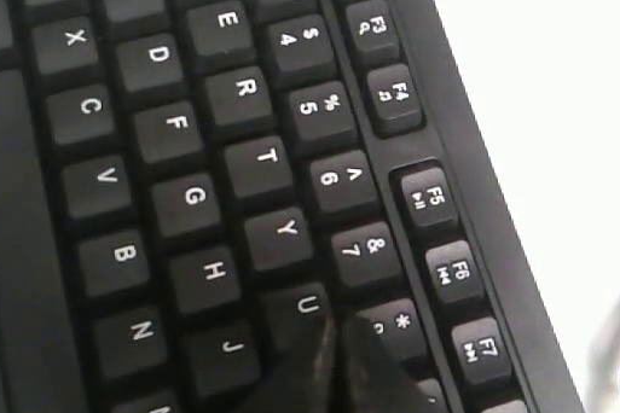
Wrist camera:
Q1. How much left-right adjustment before the fingers are lined up with the keyboard at (208, 156)?
A1. My estimate is 0.031 m to the left.

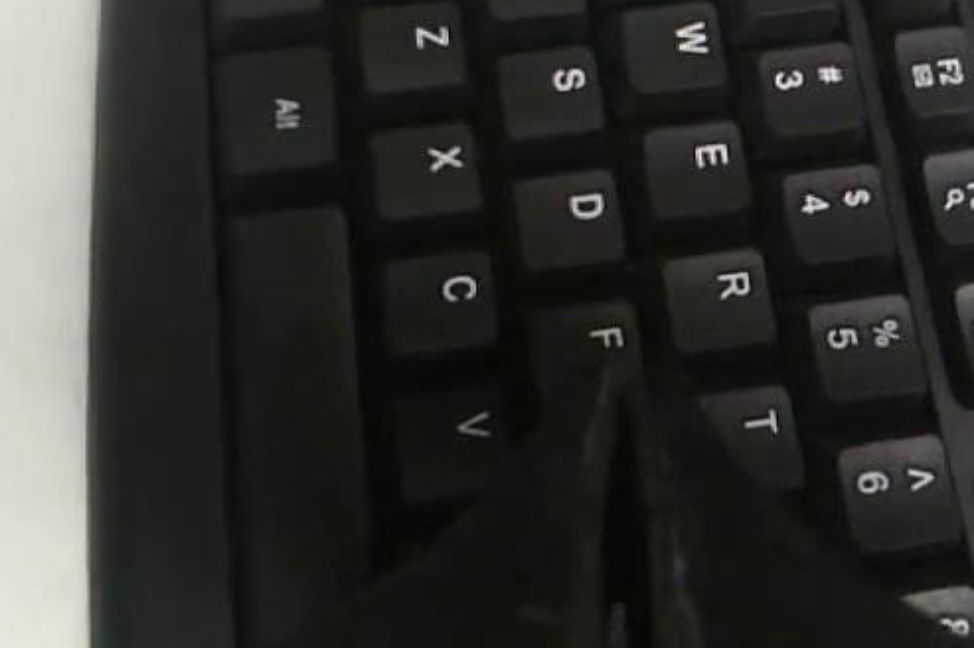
Q2. How much left-right adjustment before the fingers are lined up with the keyboard at (506, 85)?
A2. My estimate is 0.016 m to the left.

